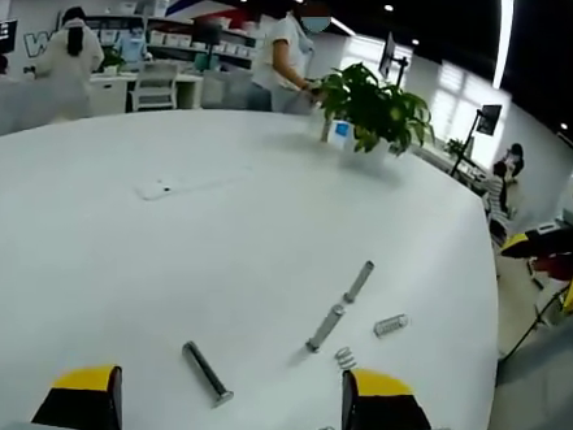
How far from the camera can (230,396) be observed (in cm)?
17.1

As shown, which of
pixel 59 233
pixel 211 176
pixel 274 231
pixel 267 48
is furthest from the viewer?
pixel 267 48

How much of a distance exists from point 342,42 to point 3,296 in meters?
6.945

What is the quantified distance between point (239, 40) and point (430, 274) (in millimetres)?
6168

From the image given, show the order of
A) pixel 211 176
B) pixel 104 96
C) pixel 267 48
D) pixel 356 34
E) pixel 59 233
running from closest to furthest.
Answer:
pixel 59 233 → pixel 211 176 → pixel 267 48 → pixel 104 96 → pixel 356 34

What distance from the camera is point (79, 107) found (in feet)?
2.804

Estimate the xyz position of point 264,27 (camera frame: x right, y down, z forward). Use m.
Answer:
(-0.294, -4.388, 5.350)

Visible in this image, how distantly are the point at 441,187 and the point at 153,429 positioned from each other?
53.10 inches

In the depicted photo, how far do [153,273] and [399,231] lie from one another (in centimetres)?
47.0

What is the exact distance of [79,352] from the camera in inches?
6.10

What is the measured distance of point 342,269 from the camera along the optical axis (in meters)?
0.368

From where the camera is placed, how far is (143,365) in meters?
0.172

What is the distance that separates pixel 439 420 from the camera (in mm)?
194

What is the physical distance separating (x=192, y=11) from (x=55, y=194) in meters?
6.268

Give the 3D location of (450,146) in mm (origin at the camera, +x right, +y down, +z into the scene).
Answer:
(2512, -1085, 3559)

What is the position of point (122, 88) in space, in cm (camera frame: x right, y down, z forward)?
(-153.6, -131.4, 217.1)

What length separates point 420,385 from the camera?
0.758 ft

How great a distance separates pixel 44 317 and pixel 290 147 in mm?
769

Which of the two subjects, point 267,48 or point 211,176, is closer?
point 211,176

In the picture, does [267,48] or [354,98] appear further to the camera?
[267,48]

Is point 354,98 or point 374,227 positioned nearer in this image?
point 374,227

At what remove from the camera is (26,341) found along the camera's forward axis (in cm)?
13.5

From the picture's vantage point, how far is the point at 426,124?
2.448ft
